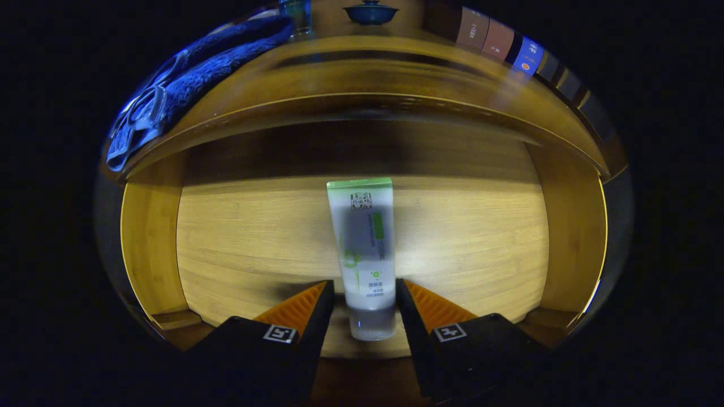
**Question:** What's the distance from my viewpoint to the white tube at (365, 249) (inches)? Answer in JSON.
**Answer:** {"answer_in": 4.6}

**Question:** Hey, which is nearer the camera, the spot at pixel (353, 265) or the spot at pixel (468, 150)? Answer in JSON.
**Answer:** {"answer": "spot at pixel (353, 265)"}

**Question:** Can you tell if the spot at pixel (305, 169) is more than 8.1 in away from the camera? Answer in JSON.
**Answer:** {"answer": false}

**Question:** Is the spot at pixel (345, 230) in front of the spot at pixel (307, 250), as seen from the camera? Answer in JSON.
**Answer:** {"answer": true}

**Question:** How far is it from the spot at pixel (420, 270) over to the white tube at (365, 249) (inches)? Answer in JSON.
**Answer:** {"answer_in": 2.5}

**Question:** Compute the norm of the vector from the spot at pixel (353, 265) to the spot at pixel (307, 250). Use inches. Answer in JSON.
**Answer:** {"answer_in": 2.0}

**Question:** Work out how far the spot at pixel (420, 270) is from the camera's viewpoint. Use inches. Answer in JSON.
**Answer:** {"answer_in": 5.7}

